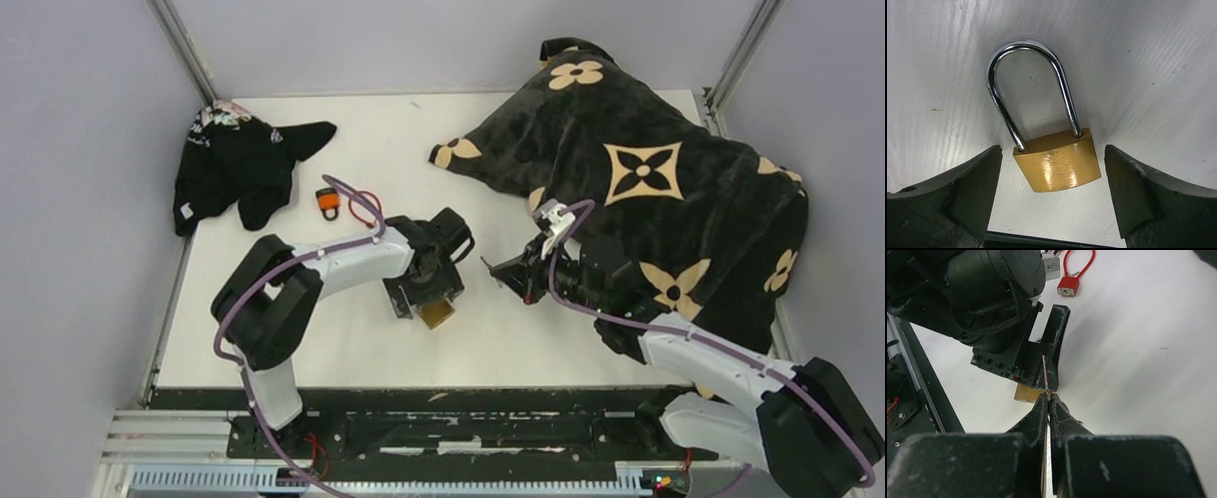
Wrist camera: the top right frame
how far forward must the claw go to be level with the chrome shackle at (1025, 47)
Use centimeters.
2.0 centimeters
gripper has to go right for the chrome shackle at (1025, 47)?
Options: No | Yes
No
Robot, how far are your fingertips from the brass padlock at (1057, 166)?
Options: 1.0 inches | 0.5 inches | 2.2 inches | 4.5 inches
0.5 inches
